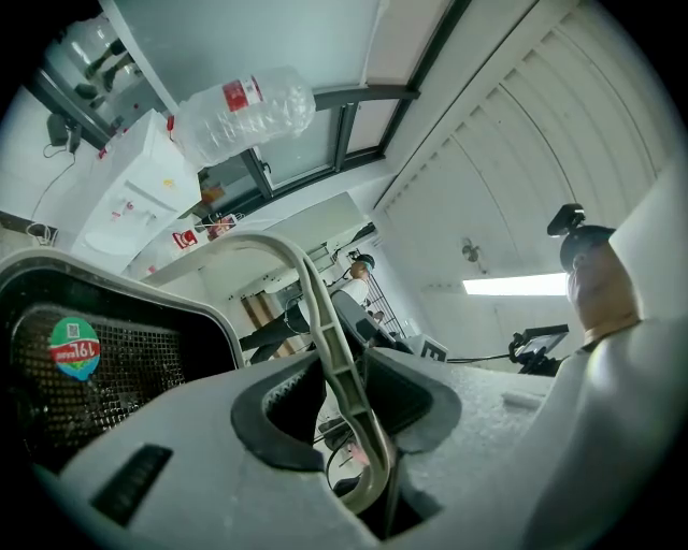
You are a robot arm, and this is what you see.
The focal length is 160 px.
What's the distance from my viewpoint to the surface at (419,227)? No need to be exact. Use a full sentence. In this image, the depth of the surface at (419,227) is roughly 251 centimeters.
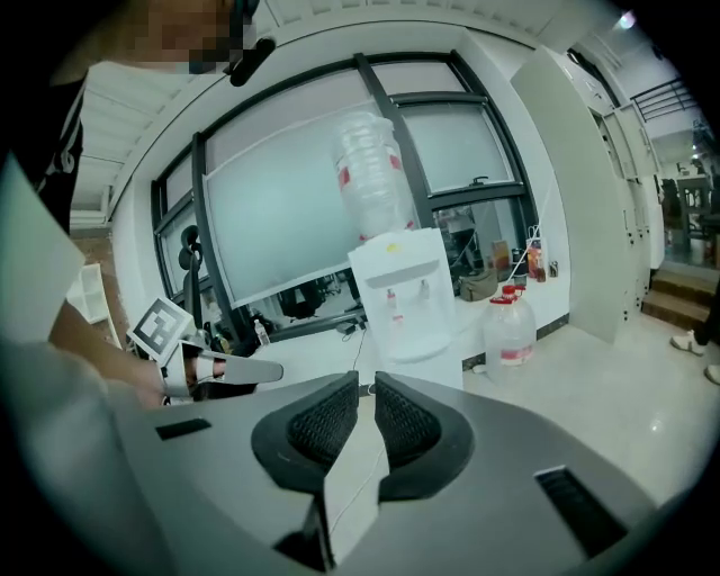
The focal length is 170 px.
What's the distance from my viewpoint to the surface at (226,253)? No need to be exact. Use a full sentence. In this image, the depth of the surface at (226,253) is roughly 122 centimeters.
